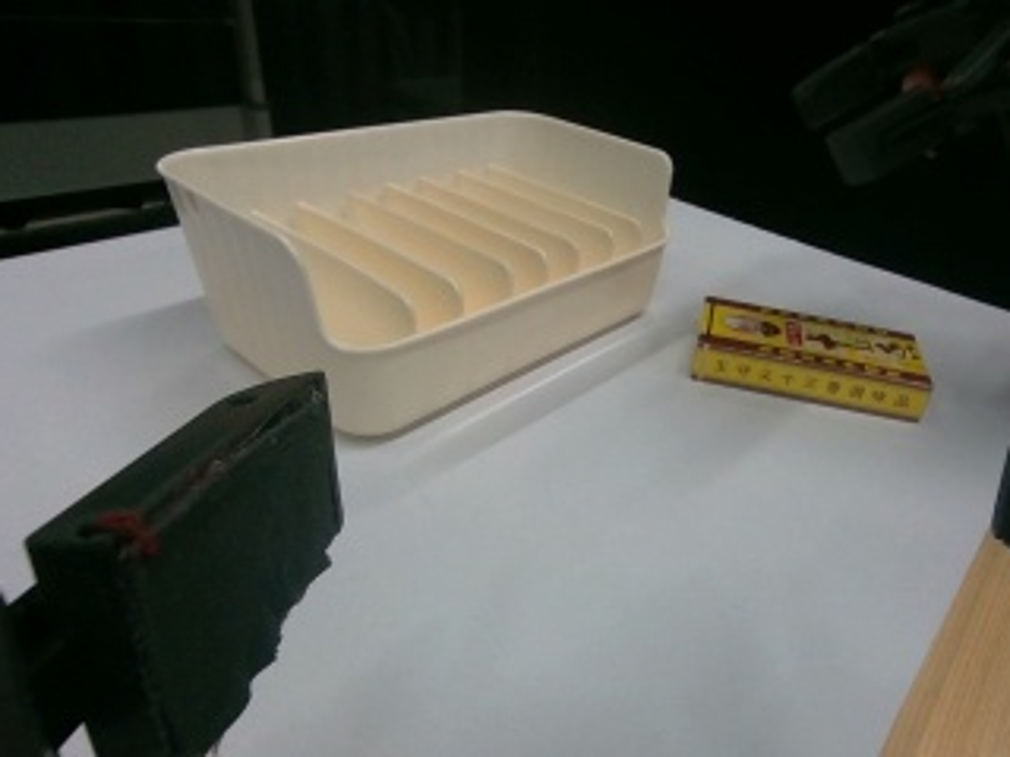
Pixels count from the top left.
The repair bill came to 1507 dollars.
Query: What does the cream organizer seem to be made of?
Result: Plastic
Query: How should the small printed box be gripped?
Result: Gently, by its sides
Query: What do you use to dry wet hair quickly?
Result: A hair dryer
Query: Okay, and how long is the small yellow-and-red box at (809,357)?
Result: Based on the photo, the length of the small yellow-and-red box at (809,357) is estimated at 118 mm.
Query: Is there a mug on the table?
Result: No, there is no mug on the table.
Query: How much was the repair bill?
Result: 1507 dollars
